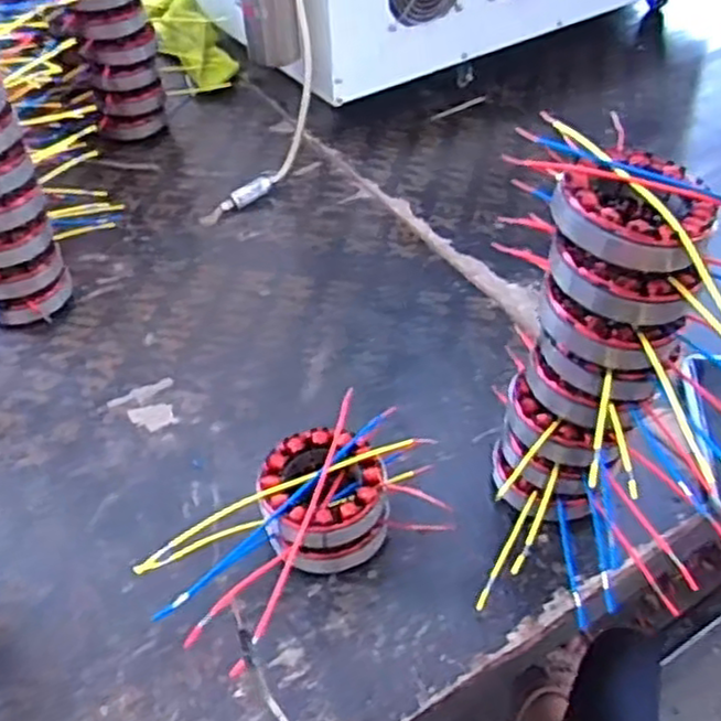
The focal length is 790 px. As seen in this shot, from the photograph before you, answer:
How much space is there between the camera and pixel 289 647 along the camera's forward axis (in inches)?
20.20

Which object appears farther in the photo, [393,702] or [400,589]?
[400,589]

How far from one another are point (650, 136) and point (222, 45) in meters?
0.59

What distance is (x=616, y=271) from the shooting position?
42.1 centimetres

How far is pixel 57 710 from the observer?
0.49 metres

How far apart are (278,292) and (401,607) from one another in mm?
347

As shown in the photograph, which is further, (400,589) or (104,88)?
(104,88)

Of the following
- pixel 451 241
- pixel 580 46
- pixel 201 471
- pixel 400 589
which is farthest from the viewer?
pixel 580 46

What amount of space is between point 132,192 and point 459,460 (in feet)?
1.67

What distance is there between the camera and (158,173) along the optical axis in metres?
0.92

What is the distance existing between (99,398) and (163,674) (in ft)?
0.84

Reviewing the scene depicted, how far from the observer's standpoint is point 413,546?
0.57m

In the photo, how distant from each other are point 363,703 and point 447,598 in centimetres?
9.2

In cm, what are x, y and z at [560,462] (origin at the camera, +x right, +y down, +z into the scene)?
(13.5, 6.9, 52.4)

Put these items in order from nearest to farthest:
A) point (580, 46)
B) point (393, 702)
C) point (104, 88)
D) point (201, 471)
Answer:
point (393, 702), point (201, 471), point (104, 88), point (580, 46)

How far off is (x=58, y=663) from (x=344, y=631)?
7.20 inches

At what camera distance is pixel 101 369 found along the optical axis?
69.9 centimetres

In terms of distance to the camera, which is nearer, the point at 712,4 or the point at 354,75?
the point at 354,75

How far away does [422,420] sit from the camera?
645 mm

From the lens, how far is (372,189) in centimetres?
88.4

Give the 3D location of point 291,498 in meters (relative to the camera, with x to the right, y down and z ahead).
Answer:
(-0.045, 0.092, 0.523)

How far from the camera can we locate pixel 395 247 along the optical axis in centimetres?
80.8

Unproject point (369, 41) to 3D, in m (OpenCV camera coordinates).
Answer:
(0.011, -0.368, 0.912)
